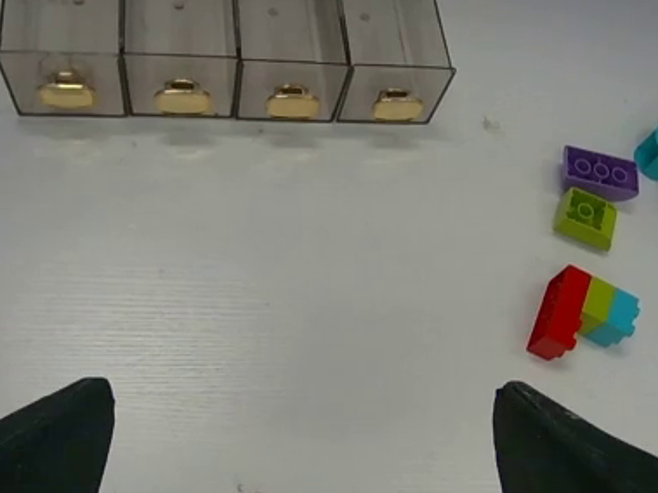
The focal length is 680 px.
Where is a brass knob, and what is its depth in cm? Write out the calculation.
Pixel: (181, 96)
Endpoints: (155, 97), (210, 97)
Apparent span = 210 − 155 = 55 px
Physical span ≈ 3.9 cm
Distance = focal length × physical span ÷ apparent span = 680 × 3.9 ÷ 55 = 48.2 cm
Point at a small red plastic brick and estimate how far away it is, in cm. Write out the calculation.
Pixel: (563, 301)
Endpoints: (547, 358), (576, 267)
Apparent span = √((576 − 547)² + (358 − 267)²) = 96 px
Physical span ≈ 7.0 cm
Distance = focal length × physical span ÷ apparent span = 680 × 7.0 ÷ 96 = 49.6 cm
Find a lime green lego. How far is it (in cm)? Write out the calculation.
Pixel: (585, 217)
Endpoints: (560, 206), (614, 229)
Apparent span = √((614 − 560)² + (229 − 206)²) = 59 px
Physical span ≈ 4.6 cm
Distance = focal length × physical span ÷ apparent span = 680 × 4.6 ÷ 59 = 53.0 cm
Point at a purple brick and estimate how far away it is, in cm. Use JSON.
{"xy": [610, 176], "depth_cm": 53.9}
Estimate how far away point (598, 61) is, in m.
0.61
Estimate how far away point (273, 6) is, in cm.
56.5
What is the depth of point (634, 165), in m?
0.54
